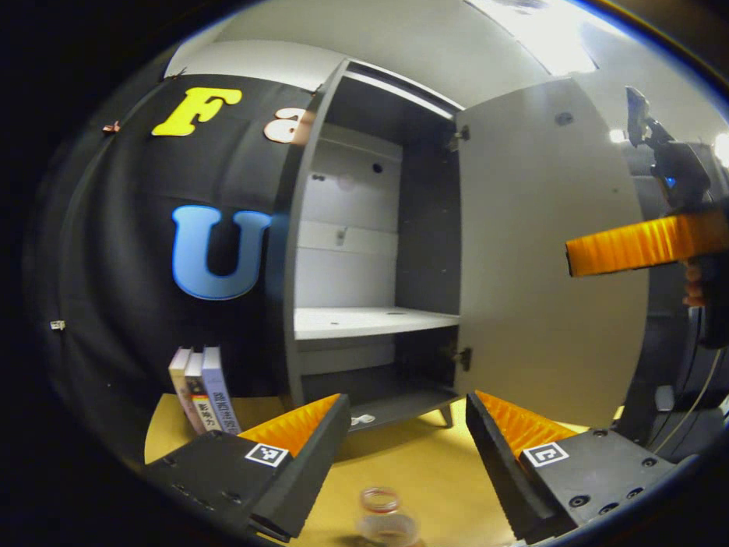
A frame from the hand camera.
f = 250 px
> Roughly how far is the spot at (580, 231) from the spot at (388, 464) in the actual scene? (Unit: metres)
Estimated: 0.615 m.
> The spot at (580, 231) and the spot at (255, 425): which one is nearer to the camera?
The spot at (580, 231).
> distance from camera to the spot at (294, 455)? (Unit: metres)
The camera is 0.077 m from the spot at (294, 455).
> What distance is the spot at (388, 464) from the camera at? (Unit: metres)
That's 0.374 m.
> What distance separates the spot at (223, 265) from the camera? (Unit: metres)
That's 0.658 m.
